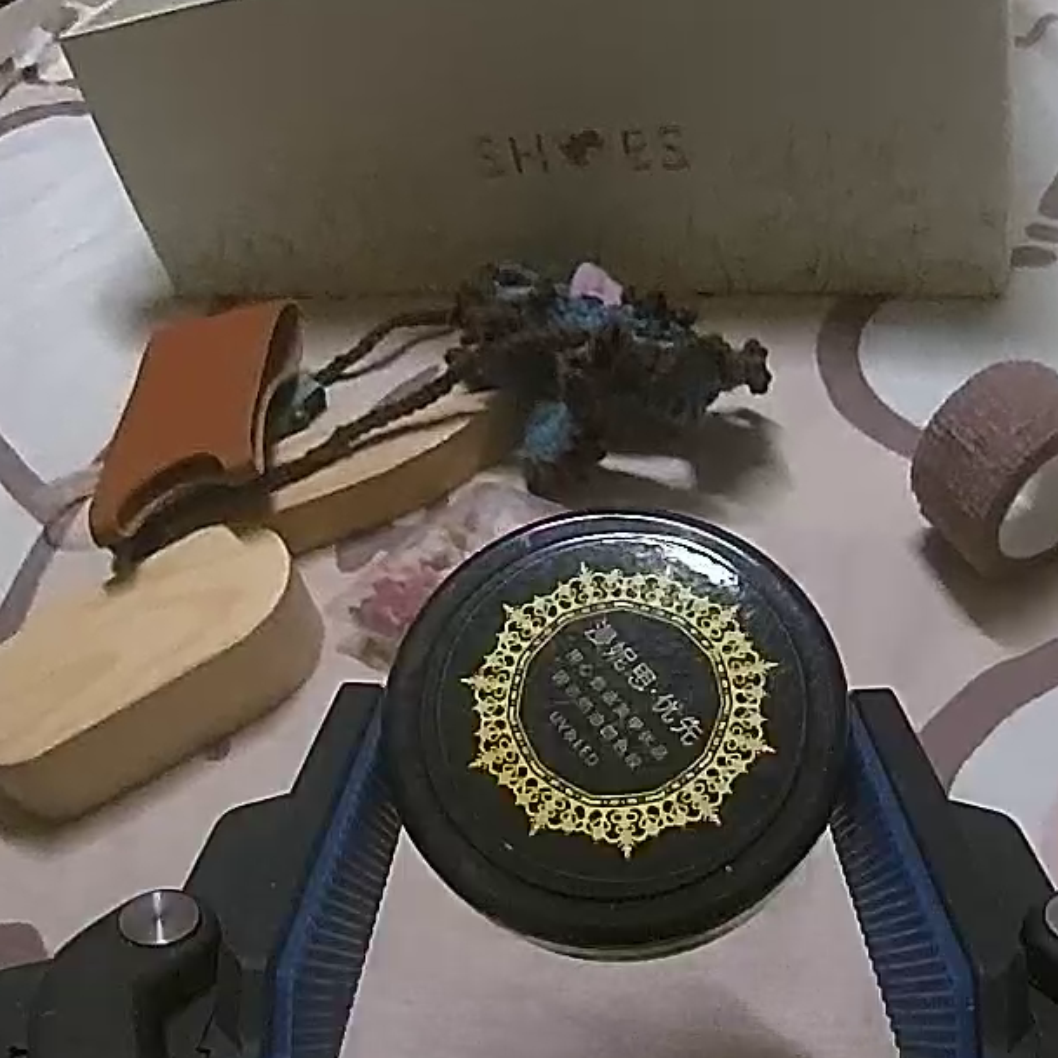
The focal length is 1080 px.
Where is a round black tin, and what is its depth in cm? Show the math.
Pixel: (615, 707)
Opposite edges: (384, 709), (840, 756)
Apparent span = √((840 − 384)² + (756 − 709)²) = 458 px
Physical span ≈ 4.5 cm
Distance = focal length × physical span / apparent span = 1080 × 4.5 / 458 = 10.6 cm
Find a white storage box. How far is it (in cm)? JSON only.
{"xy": [460, 47], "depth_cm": 28.0}
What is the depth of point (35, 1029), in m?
0.06
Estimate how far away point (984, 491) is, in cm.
19.8
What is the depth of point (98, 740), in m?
0.20
